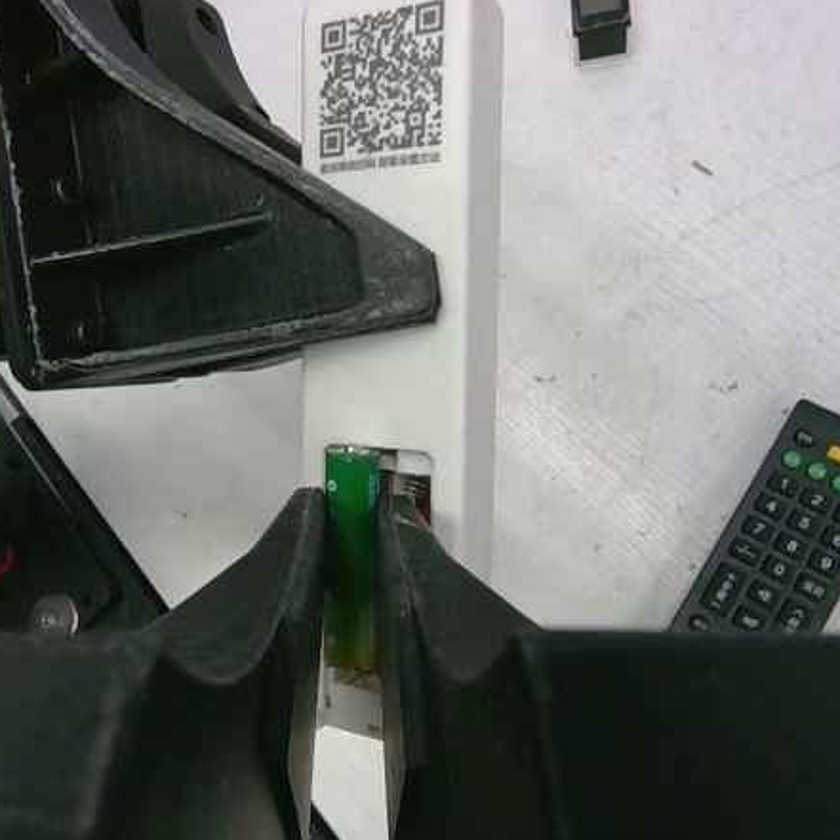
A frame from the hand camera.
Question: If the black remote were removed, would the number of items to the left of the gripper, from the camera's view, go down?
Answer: no

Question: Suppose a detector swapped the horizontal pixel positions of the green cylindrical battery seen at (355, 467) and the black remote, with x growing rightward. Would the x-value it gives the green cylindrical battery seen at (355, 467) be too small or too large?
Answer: too large

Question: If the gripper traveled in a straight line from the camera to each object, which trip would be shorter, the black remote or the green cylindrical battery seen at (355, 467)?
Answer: the green cylindrical battery

